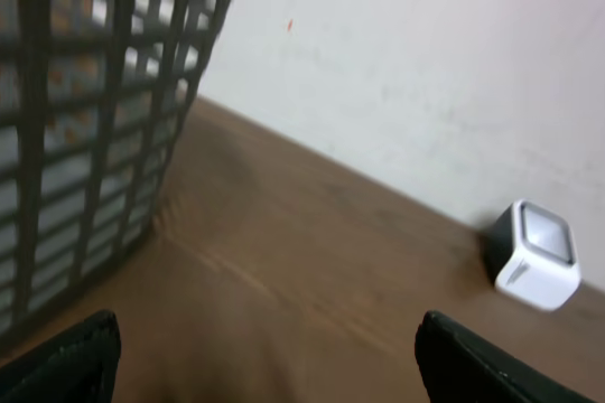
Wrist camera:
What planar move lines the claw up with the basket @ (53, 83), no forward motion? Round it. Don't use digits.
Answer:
Left: seven centimetres, up: five centimetres
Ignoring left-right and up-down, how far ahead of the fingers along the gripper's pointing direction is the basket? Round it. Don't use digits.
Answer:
Six centimetres
